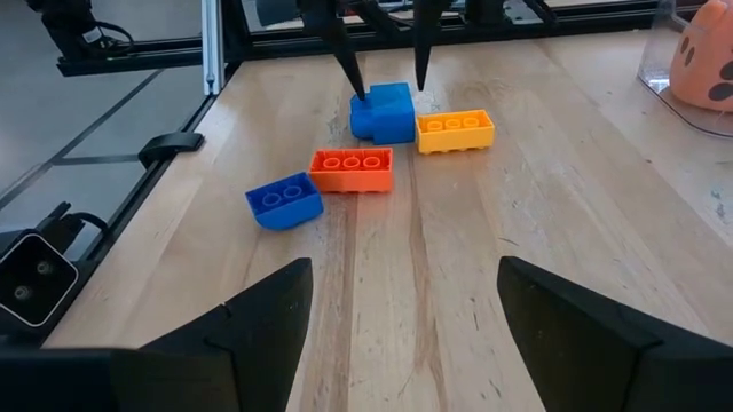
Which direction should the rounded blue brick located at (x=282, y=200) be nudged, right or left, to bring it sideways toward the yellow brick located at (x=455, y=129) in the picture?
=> right
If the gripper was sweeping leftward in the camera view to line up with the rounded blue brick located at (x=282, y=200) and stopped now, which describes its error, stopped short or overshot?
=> stopped short
